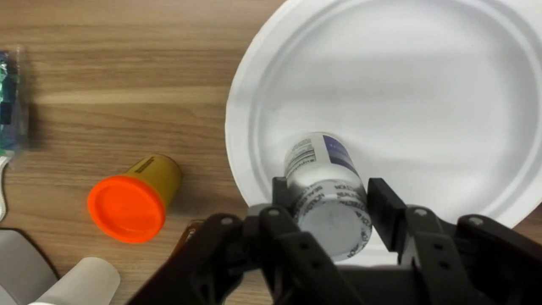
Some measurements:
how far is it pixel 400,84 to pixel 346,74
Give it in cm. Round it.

About 4 centimetres

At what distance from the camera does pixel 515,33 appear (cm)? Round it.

About 17 centimetres

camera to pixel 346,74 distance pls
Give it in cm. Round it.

About 20 centimetres

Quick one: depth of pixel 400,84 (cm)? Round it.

About 20 centimetres

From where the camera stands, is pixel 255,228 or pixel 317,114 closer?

Pixel 255,228

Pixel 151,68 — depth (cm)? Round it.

About 22 centimetres

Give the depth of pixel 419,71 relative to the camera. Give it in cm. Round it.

About 20 centimetres

